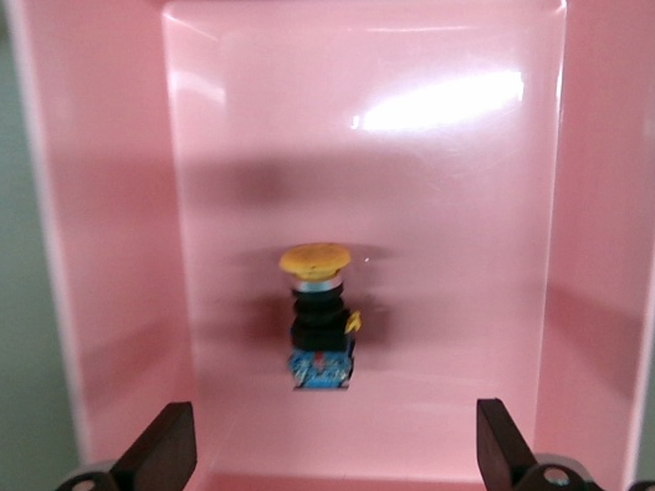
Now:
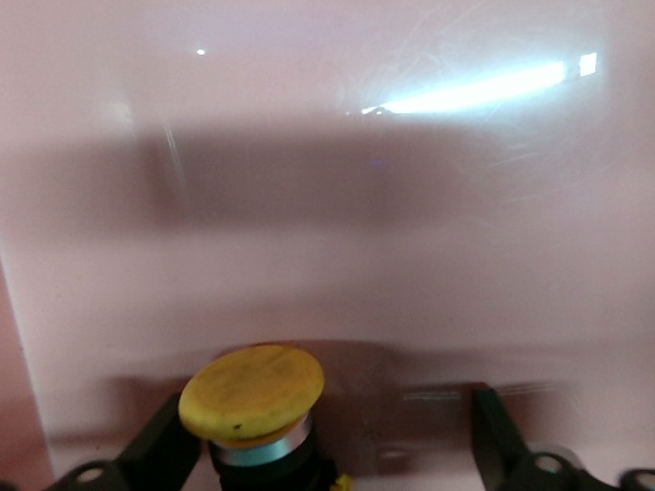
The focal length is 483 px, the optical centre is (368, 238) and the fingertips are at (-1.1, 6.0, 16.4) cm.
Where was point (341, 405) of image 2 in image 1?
[355, 279]
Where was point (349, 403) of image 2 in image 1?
[359, 279]
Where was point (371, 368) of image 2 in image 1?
[371, 261]
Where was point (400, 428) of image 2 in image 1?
[385, 295]
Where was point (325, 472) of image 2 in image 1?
[345, 310]
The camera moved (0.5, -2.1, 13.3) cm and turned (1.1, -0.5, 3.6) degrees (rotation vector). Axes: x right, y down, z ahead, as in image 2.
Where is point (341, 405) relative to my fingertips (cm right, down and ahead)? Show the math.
Match in image 1: (355, 279)
Lens distortion: small
Corrected for the turn = (355, 279) rotated by (-1.1, 0.5, -3.6) degrees = (362, 289)
Shift in y = 289 - 405 = -116 px
Pixels from centre = 289 - 238 = 51 px
Depth = (focal length × move down - pixels from centre × move ahead) / shift = (483 × (-2.1) - 51 × 13.3) / (-116) = (-1014.3 - 678.3) / (-116) = -1692.6 / (-116) = 14.6 cm
Right of the camera = (x - centre x) × depth / focal length = (341 - 368) × 14.6 / 483 = -0.8 cm
Down from the camera = (y - centre y) × depth / focal length = (405 - 238) × 14.6 / 483 = 5.0 cm
From the fingertips = (right, down, depth) - fingertips = (-0.8, 5.0, 14.6) - (-1.1, 6.0, 16.4) = (0.3, -1.0, -1.8) cm
Between the fingers? maybe
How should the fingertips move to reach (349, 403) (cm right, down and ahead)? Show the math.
Match in image 1: (359, 279)
Lens distortion: small
Corrected for the turn = (359, 279) rotated by (-1.1, 0.5, -3.6) degrees = (366, 289)
Shift in y = 289 - 403 = -114 px
Pixels from centre = 289 - 238 = 51 px
Depth = (focal length × move down - pixels from centre × move ahead) / shift = (483 × (-2.1) - 51 × 13.3) / (-114) = (-1014.3 - 678.3) / (-114) = -1692.6 / (-114) = 14.8 cm
Right of the camera = (x - centre x) × depth / focal length = (349 - 368) × 14.8 / 483 = -0.6 cm
Down from the camera = (y - centre y) × depth / focal length = (403 - 238) × 14.8 / 483 = 5.1 cm
From the fingertips = (right, down, depth) - fingertips = (-0.6, 5.1, 14.8) - (-1.1, 6.0, 16.4) = (0.5, -0.9, -1.6) cm
Between the fingers? maybe
